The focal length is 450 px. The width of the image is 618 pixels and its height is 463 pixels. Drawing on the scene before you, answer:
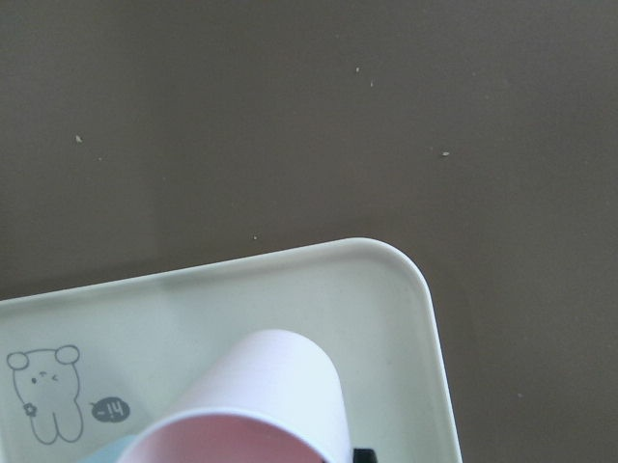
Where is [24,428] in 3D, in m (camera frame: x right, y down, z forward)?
(-0.190, 0.133, 0.296)

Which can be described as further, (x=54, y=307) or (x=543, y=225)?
(x=54, y=307)

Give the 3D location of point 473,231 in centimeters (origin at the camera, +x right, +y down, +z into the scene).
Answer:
(7.9, 0.1, 21.7)

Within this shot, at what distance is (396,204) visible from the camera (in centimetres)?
22.5

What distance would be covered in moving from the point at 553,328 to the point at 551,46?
0.13 m

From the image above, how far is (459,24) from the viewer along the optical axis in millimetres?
212

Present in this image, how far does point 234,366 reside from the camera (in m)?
0.21

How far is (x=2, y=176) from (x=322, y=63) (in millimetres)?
220

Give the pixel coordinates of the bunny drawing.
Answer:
[43, 395]

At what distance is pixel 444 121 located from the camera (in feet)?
0.71

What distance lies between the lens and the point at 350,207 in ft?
0.76

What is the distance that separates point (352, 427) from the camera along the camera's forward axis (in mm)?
237

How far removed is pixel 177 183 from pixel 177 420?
13.0cm

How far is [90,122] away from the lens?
269 millimetres

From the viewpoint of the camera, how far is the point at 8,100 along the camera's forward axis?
11.15 inches

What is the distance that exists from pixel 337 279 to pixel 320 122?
82 millimetres

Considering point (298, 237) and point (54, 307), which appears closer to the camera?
point (298, 237)

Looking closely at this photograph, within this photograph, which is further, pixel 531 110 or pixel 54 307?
pixel 54 307
